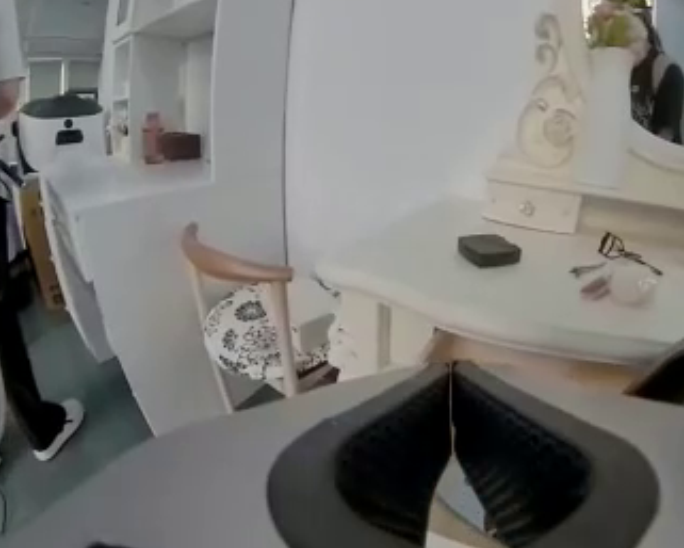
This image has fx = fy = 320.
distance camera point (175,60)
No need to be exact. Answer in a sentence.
In camera coordinates, point (175,60) has a depth of 1.18m.
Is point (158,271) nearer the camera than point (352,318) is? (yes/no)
no
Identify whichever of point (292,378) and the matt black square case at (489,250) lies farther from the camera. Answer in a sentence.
Of the two, point (292,378) and the matt black square case at (489,250), the farther is point (292,378).
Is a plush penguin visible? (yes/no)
no
